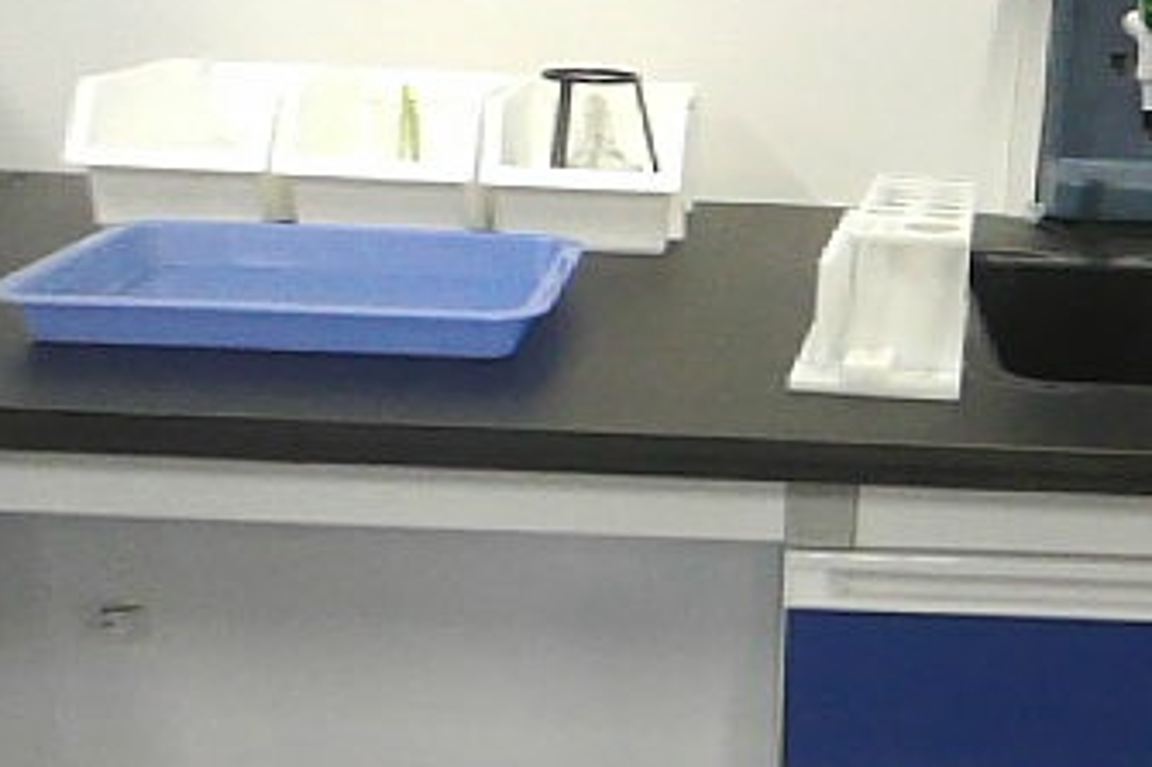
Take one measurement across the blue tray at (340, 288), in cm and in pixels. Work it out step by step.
Actual span ≈ 32.6 cm
Endpoints: (9, 276), (555, 297)
Apparent span = √((555 − 9)² + (297 − 276)²) = 546 px
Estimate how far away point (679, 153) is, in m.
1.307
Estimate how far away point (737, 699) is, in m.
1.356
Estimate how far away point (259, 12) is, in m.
1.537
